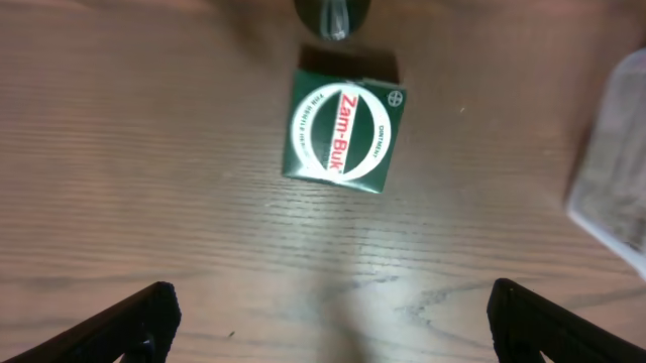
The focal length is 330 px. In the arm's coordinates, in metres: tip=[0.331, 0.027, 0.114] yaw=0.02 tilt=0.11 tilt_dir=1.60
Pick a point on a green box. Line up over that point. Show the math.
Green box: at (343, 128)
Spot straight below the gripper: (324, 178)
Offset right in the picture ≈ 0.010 m
Offset up in the picture ≈ 0.031 m
Picture right, in the arm's axes = (cos(yaw), sin(yaw)) = (cos(0.02), sin(0.02)) = (1.000, 0.020)
Picture up, in the arm's axes = (-sin(yaw), cos(yaw)) = (-0.020, 1.000)
Move = offset right · picture right + offset up · picture up = 0.010 · (1.000, 0.020) + 0.031 · (-0.020, 1.000) = (0.009, 0.031) m
New position = tip + move = (0.331, 0.027) + (0.009, 0.031) = (0.340, 0.058) m
Length of the move = √(0.009² + 0.031²) = 0.032 m
Lined up already (within 0.02 m)? 0.032 ≥ 0.02, so no
